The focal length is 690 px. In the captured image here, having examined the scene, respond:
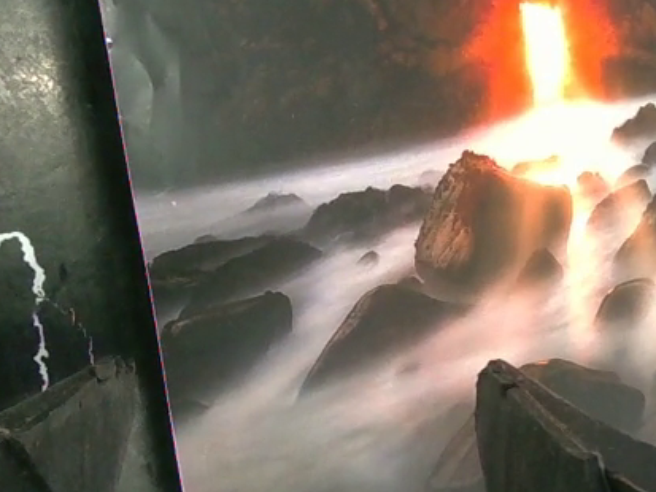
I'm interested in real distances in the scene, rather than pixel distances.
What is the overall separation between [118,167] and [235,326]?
1.96 inches

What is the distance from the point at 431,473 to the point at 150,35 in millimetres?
170

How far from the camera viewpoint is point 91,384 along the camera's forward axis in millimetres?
124

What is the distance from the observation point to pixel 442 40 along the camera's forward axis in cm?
20.3

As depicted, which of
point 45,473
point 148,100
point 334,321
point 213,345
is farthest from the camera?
point 334,321

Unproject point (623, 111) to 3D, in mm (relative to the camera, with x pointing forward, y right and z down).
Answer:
(266, 113, -51)

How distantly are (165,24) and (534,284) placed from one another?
0.153m

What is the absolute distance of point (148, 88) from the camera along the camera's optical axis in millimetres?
154

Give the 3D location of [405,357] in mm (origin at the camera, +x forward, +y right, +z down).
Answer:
(214, 24, 35)

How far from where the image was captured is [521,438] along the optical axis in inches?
4.28

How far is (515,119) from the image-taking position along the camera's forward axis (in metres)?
0.226

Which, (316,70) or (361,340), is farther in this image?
(361,340)

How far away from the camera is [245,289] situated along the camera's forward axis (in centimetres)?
17.7

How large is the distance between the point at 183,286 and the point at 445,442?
0.119 metres

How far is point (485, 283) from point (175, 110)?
0.119 metres

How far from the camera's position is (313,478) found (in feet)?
0.676

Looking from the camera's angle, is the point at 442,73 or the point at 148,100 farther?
the point at 442,73

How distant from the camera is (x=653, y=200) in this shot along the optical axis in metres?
0.285

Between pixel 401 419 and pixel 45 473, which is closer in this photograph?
pixel 45 473

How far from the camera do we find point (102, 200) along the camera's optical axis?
0.573ft

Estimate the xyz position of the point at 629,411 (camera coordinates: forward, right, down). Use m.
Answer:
(0.308, 0.138, 0.076)

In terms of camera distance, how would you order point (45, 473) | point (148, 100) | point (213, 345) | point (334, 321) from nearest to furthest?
point (45, 473), point (148, 100), point (213, 345), point (334, 321)

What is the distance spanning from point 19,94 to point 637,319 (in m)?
0.250
